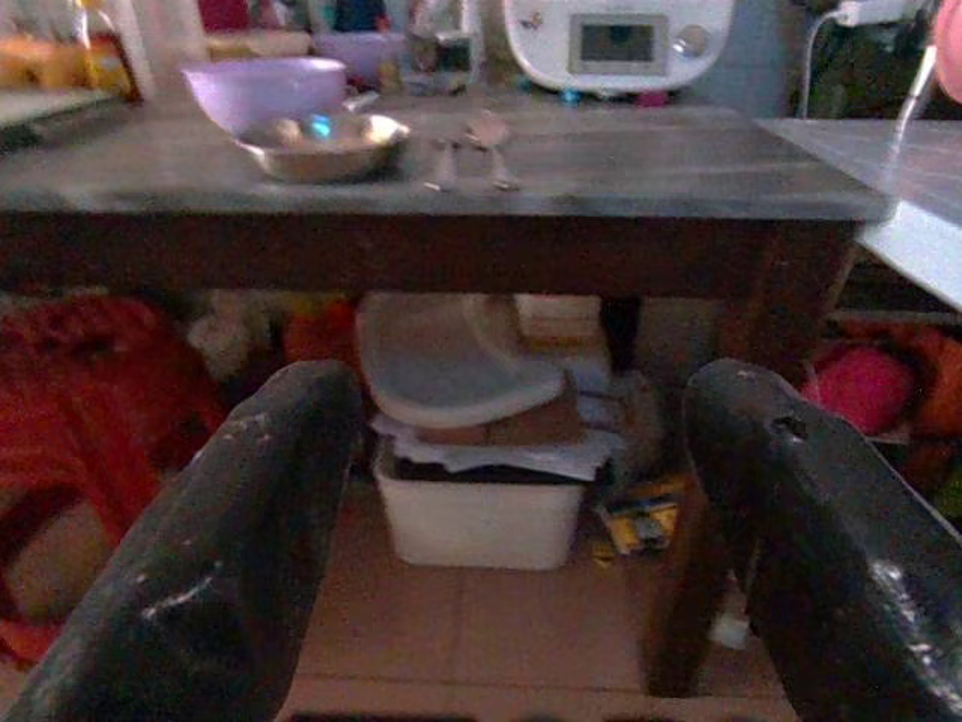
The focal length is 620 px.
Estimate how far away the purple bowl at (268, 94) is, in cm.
51.6
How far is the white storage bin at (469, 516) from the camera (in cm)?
95.6
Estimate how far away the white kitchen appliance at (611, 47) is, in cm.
75.5
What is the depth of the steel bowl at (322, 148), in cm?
45.3
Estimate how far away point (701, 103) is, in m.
0.77
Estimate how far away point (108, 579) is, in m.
0.06
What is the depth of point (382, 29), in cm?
91.7
